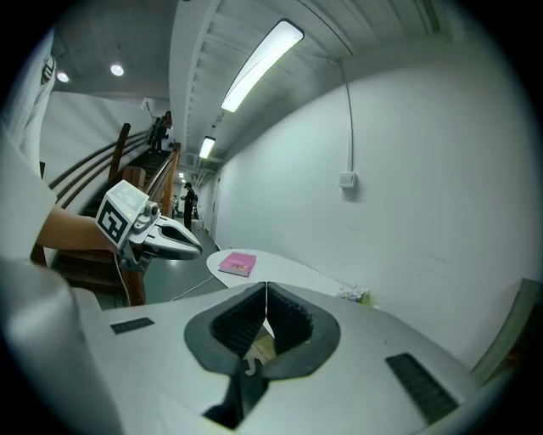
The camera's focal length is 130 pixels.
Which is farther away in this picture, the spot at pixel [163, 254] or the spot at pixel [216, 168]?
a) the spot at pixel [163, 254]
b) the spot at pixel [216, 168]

b

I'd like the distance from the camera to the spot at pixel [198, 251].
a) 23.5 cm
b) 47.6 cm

a

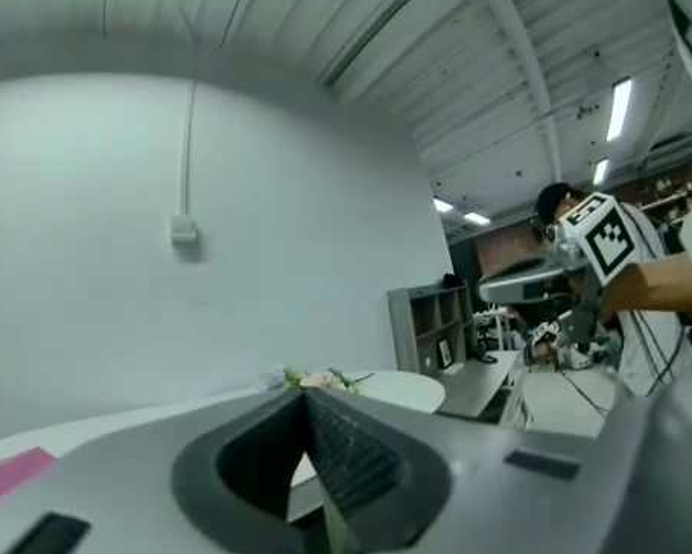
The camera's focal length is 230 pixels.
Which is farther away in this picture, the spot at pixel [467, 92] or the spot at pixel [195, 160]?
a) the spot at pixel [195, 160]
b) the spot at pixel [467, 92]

b

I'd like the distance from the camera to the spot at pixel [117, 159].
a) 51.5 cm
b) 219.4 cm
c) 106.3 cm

a

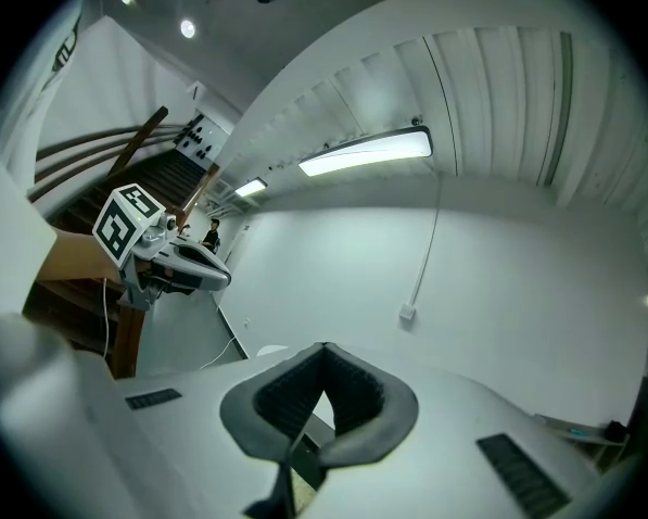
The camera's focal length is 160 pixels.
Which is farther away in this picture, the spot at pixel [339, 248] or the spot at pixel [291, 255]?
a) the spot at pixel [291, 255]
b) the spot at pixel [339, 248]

a

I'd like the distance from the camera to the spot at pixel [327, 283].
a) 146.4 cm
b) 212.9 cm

a

